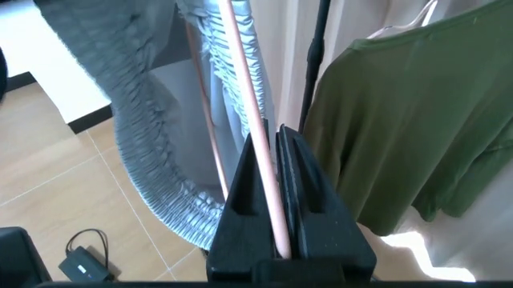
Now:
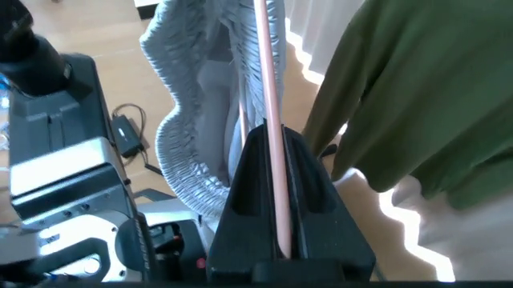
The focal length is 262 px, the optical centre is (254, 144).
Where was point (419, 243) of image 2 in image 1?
[435, 264]
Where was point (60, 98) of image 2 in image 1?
out of view
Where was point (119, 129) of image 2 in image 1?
[79, 266]
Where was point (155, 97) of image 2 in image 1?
[113, 210]
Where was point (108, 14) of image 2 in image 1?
[37, 139]
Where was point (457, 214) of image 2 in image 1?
[457, 225]
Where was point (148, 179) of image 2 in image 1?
out of view
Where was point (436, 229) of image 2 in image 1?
[444, 244]
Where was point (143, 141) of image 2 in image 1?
[110, 268]
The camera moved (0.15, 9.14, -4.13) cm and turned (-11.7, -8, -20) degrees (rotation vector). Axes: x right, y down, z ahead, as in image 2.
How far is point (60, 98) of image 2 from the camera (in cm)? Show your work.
Same point in image 1: out of view, so can't triangulate
Estimated depth ≈ 43.5 cm
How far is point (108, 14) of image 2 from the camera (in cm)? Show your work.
Same point in image 1: (37, 139)
Lens distortion: small
Corrected for the turn = (37, 139) rotated by (11.7, 8, 20) degrees = (106, 23)
Disparity in y = 23 - 14 = 9 px, too small to triangulate
Estimated depth ≈ 170.5 cm
